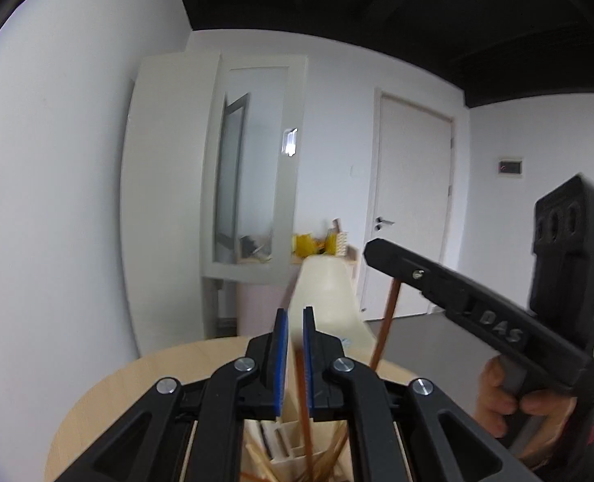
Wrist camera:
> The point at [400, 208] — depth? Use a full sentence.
The point at [400, 208] lies at roughly 7.5 feet from the camera.
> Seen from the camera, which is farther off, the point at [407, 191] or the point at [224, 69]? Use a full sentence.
In terms of distance to the camera, between the point at [407, 191] and the point at [224, 69] the larger belongs to the point at [407, 191].
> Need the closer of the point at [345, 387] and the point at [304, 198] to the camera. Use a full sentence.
The nearer to the camera, of the point at [345, 387] and the point at [304, 198], is the point at [345, 387].
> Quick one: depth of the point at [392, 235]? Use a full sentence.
The picture puts the point at [392, 235] at a depth of 7.6 feet.
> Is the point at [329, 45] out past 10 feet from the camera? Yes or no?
no
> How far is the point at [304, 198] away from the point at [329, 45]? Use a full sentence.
The straight-line distance between the point at [304, 198] and the point at [329, 45] is 5.1 feet.
